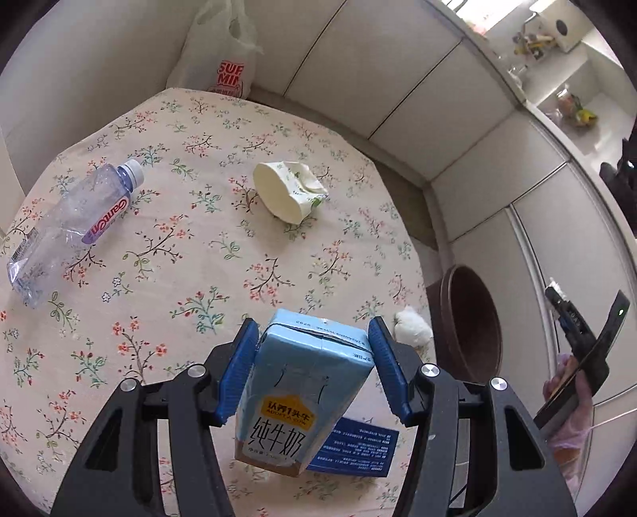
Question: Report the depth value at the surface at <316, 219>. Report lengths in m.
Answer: 0.326m

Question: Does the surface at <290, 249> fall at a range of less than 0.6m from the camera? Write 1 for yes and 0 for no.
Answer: 1

